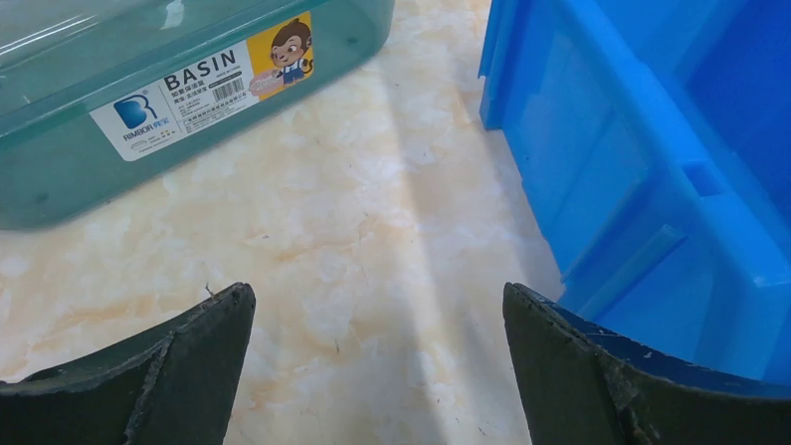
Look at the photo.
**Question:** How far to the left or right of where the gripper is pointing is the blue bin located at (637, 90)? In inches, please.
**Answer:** My estimate is 3.2 in to the right.

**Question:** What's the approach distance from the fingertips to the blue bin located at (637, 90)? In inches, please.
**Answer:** It's 1.5 in.

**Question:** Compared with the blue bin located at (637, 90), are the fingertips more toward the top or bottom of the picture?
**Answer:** The fingertips are closer to the bottom edge than the blue bin located at (637, 90).

